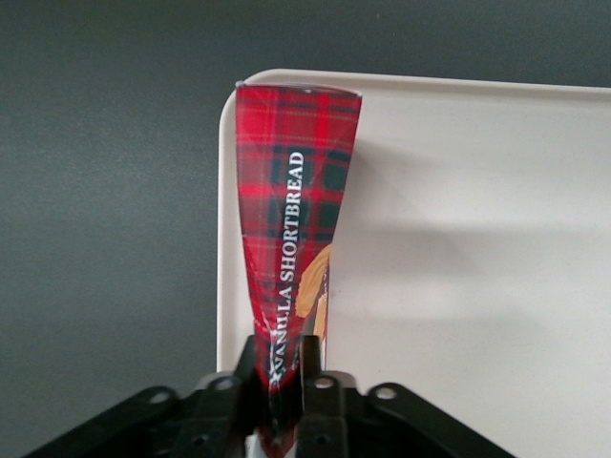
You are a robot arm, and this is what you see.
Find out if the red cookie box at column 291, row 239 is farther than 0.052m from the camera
yes
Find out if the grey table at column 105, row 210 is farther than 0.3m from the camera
no
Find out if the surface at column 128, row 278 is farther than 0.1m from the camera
yes
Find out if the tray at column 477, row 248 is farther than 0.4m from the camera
no
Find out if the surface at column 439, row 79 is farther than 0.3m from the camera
no
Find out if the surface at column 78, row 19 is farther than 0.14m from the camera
yes
